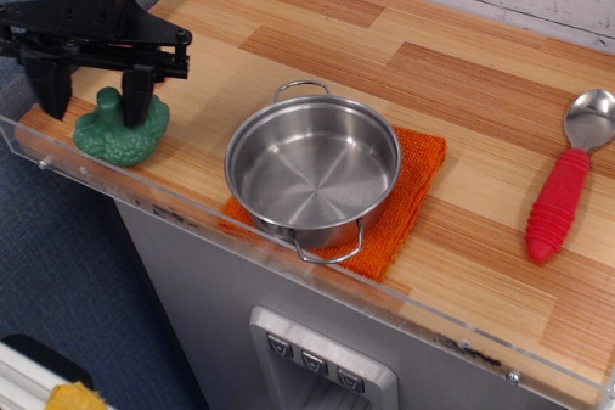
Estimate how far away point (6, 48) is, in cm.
40.2
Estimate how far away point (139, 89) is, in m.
0.415
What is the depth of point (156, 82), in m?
0.419
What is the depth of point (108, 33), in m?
0.390
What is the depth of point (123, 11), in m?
0.404
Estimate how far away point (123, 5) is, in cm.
40.2
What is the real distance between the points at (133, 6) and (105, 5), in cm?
3.8
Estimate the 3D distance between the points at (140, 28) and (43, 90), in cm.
6.7
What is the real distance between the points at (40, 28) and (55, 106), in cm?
5.4
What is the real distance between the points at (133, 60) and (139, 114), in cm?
3.6
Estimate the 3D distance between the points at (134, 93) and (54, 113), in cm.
5.3
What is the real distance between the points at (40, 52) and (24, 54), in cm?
0.8
